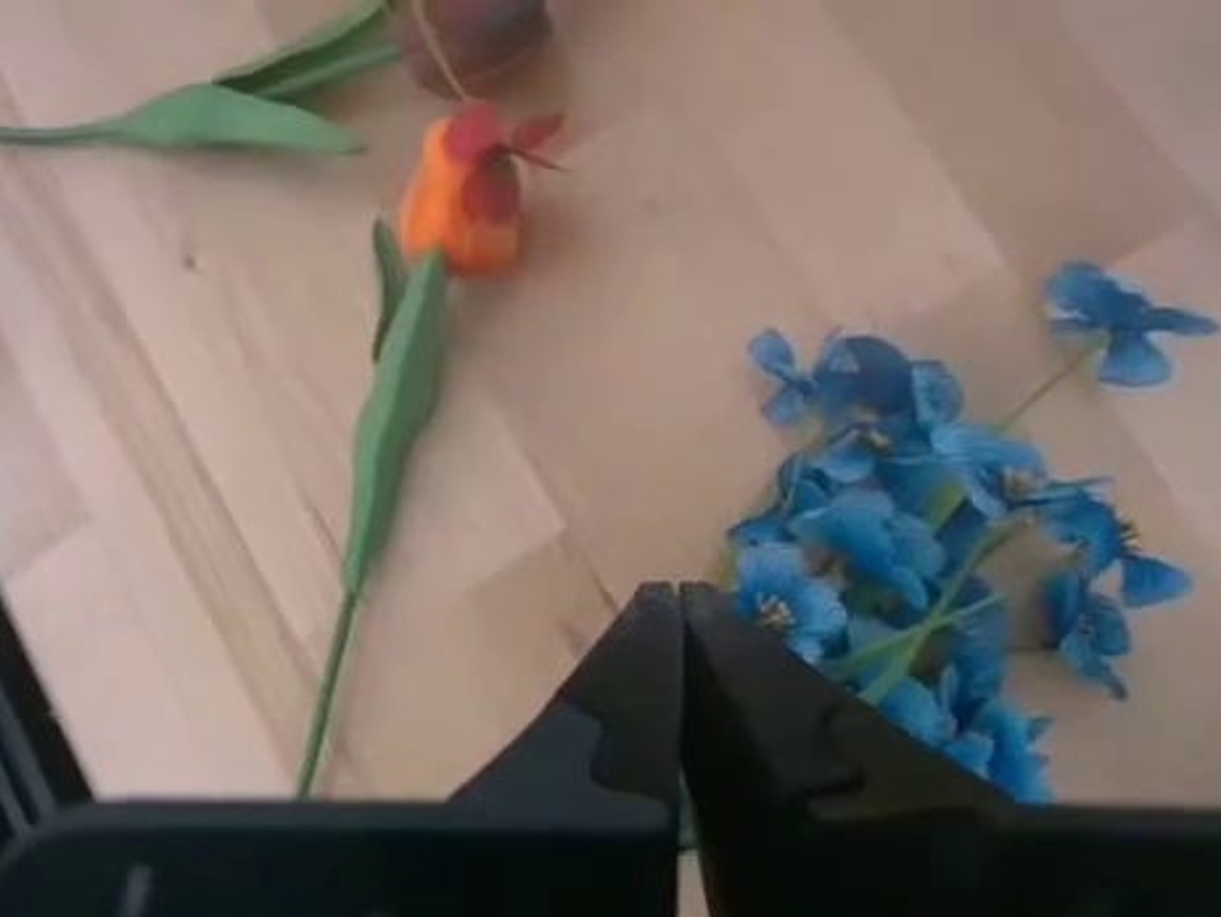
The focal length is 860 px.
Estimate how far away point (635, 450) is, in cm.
24.4
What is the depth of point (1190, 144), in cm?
21.6
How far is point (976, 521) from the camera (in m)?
0.20
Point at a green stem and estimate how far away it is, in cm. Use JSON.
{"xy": [347, 603], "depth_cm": 25.9}
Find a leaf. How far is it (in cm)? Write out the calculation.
Pixel: (400, 400)
Edges: (344, 582), (443, 261)
Size in the image = √((443 − 344)² + (582 − 261)²) = 336 px
True size ≈ 9.9 cm
Distance = focal length × true size ÷ size in the image = 860 × 9.9 ÷ 336 = 25.3 cm
